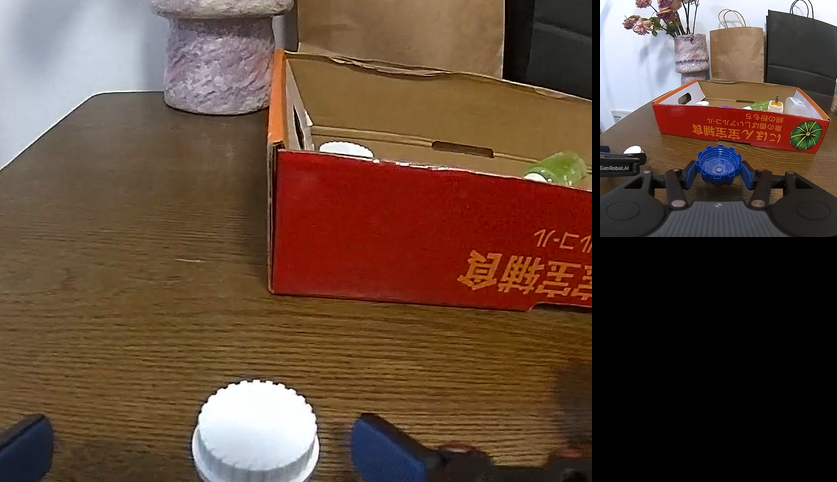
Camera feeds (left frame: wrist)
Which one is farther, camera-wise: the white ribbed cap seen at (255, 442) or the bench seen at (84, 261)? the bench
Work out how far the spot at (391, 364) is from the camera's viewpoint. ~20.1 centimetres
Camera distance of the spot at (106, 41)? ~52.2 centimetres
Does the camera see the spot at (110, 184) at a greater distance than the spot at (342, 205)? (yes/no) yes
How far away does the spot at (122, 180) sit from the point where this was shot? ~32.9 centimetres
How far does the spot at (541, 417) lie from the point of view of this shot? ~18.0 centimetres
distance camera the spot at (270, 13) ~41.3 centimetres
